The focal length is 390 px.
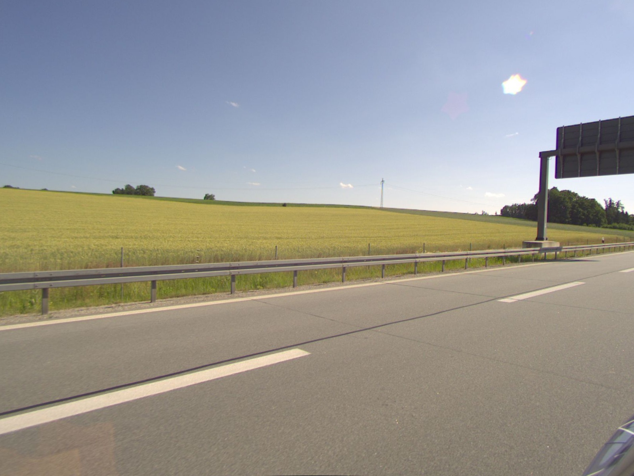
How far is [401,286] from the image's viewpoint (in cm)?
1123

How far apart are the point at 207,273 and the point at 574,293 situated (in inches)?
366

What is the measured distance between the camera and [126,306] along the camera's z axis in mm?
8214

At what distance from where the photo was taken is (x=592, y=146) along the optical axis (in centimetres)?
2923

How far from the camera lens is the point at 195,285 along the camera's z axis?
442 inches

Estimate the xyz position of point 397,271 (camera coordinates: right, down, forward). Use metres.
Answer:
(3.44, 1.37, 16.86)

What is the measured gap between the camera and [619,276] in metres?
14.5

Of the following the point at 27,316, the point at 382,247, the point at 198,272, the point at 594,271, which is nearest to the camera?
the point at 27,316

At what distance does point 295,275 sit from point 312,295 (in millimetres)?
4410

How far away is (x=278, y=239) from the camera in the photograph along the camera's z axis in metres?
39.0

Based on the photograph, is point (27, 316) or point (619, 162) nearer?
point (27, 316)

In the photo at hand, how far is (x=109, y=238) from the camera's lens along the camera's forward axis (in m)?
29.9

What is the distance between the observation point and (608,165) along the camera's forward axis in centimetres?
2908

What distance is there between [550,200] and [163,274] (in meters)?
32.1

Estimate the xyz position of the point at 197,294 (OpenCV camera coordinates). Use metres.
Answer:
(-3.16, 1.45, 10.40)

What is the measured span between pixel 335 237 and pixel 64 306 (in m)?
38.1

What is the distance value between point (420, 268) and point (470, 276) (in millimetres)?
3198

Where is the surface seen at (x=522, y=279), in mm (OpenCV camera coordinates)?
(6921, 1337, 13305)

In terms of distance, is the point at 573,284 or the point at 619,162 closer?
the point at 573,284

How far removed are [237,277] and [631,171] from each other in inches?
1181

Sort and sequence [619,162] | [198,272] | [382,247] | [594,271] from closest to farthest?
[198,272], [594,271], [619,162], [382,247]

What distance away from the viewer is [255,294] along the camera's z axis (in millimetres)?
9624

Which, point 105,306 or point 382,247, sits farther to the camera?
point 382,247
